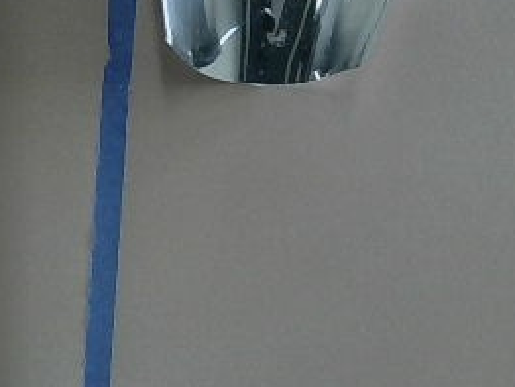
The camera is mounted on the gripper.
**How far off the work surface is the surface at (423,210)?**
0.0cm

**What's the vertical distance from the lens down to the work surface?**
33.0cm

